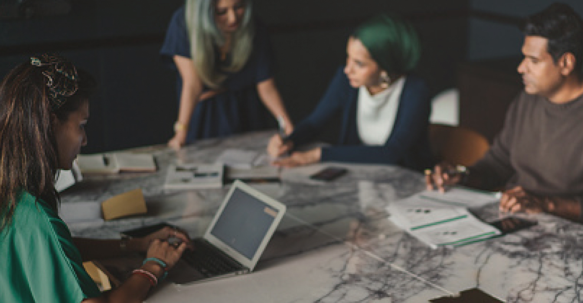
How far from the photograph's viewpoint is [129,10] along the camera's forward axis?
4.37m

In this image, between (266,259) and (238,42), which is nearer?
(266,259)

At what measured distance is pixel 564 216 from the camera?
2.62 m

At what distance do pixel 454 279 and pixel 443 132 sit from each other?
5.04ft

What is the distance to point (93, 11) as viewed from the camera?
13.8ft

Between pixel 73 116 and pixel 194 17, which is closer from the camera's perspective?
pixel 73 116

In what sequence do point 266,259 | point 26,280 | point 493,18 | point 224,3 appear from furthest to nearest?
point 493,18
point 224,3
point 266,259
point 26,280

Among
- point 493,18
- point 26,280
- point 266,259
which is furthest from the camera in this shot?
point 493,18

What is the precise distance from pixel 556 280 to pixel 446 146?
150 centimetres

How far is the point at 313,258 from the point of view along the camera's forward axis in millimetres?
2242

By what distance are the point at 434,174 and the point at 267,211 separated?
89cm

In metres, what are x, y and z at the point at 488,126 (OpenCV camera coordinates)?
(1.21, -0.15, 4.75)

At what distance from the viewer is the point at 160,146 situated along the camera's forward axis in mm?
3434

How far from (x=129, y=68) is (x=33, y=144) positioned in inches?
108

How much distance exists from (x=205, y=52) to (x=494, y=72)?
1937mm

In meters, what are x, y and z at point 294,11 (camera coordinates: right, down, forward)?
(0.02, -0.90, 5.01)

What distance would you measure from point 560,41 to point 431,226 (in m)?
0.81

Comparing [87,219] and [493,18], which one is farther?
[493,18]

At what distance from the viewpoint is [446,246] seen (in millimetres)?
2318

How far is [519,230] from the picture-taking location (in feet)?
7.98

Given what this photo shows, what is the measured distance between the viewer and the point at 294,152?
3.24m

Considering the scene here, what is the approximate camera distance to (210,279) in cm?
210

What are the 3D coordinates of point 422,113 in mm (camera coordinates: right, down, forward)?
(561, -164, 3332)
